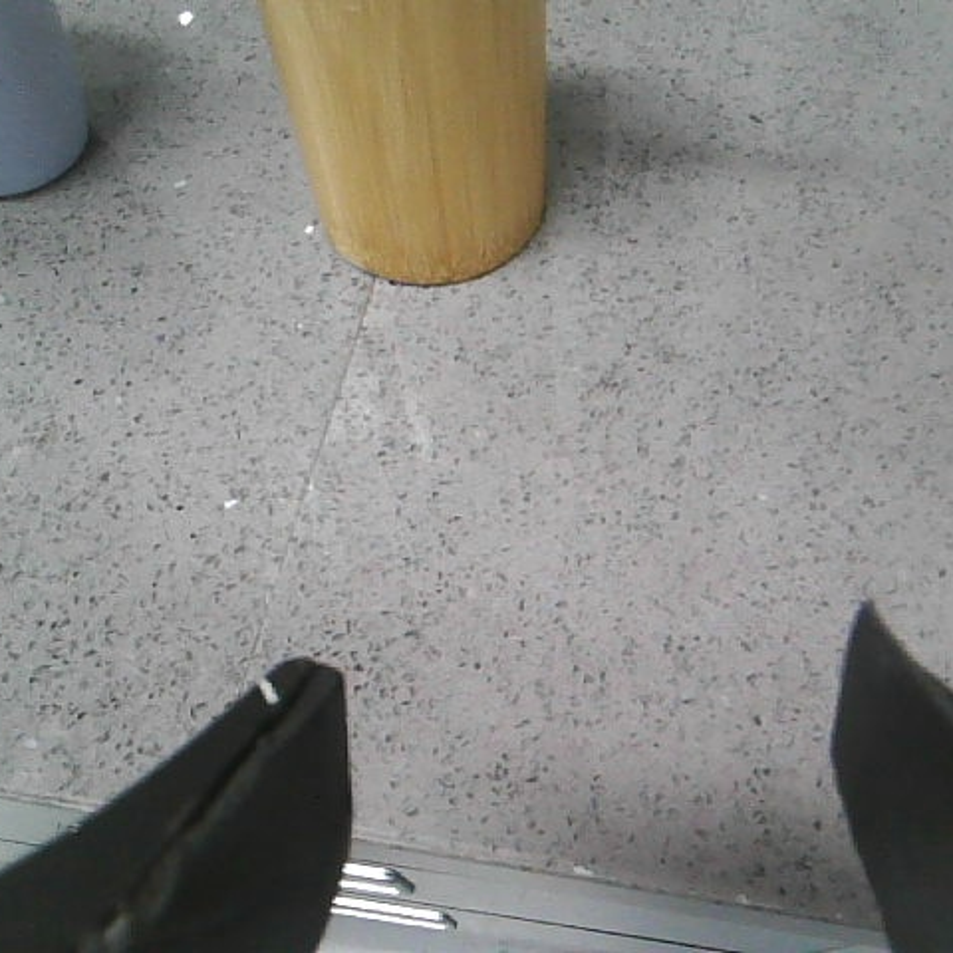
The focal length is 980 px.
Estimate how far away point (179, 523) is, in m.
0.29
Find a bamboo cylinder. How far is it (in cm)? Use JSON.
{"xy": [417, 98], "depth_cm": 26.7}
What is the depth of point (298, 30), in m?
0.26
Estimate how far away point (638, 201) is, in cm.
35.1
